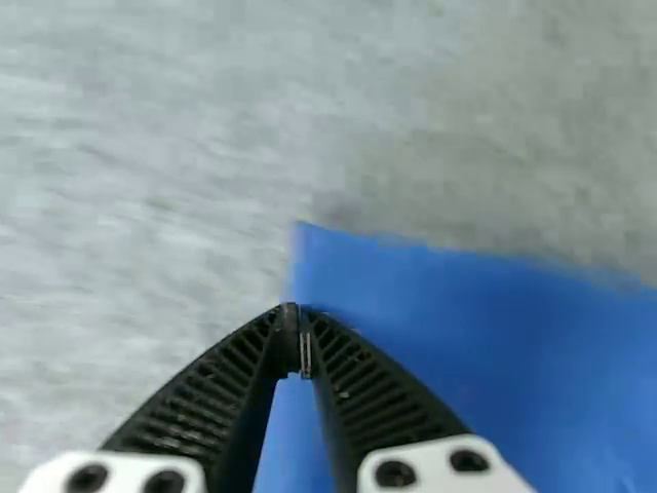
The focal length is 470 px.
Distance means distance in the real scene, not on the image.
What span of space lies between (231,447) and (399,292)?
67mm

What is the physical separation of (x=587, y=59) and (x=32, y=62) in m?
0.156

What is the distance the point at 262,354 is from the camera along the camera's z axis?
0.108m

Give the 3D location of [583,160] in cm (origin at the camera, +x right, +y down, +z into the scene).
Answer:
(8.1, -2.4, 14.1)

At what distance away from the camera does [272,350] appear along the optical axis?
11.6 centimetres

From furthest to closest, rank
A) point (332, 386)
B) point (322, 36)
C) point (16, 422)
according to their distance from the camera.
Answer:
1. point (16, 422)
2. point (322, 36)
3. point (332, 386)

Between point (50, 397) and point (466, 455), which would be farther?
point (50, 397)

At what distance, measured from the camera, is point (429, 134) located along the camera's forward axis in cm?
13.7

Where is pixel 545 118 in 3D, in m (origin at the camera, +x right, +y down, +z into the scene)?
(0.067, -0.036, 0.137)

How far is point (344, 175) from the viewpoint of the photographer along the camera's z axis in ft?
0.456

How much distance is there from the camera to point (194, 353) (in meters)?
0.152

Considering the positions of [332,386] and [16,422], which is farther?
[16,422]

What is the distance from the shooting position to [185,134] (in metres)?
0.136

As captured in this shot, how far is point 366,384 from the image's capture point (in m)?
0.097

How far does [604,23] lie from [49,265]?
0.579 feet

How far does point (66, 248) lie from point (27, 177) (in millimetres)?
23

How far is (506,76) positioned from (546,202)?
0.040 metres

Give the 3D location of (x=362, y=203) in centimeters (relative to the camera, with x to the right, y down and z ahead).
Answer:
(1.5, -1.1, 14.1)

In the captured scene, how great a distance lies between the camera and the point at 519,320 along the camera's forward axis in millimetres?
135

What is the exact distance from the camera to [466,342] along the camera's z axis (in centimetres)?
13.5

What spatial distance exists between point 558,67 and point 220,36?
9.6cm

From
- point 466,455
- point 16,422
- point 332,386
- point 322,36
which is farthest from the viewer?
point 16,422

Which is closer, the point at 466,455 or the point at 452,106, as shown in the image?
the point at 466,455
